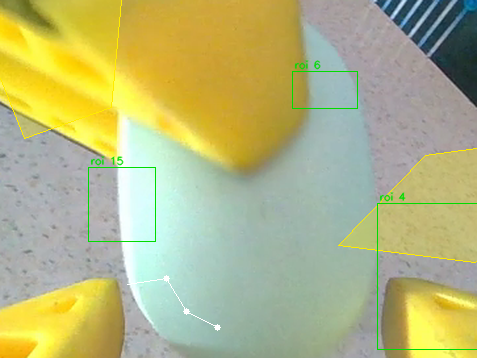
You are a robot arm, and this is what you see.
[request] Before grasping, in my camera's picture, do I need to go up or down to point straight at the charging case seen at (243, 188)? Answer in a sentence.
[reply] In the camera picture, the jaws need to travel toward the charging case seen at (243, 188) by going up.
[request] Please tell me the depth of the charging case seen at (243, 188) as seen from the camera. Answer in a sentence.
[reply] The z-distance from the camera to the charging case seen at (243, 188) is 2.9 inches.
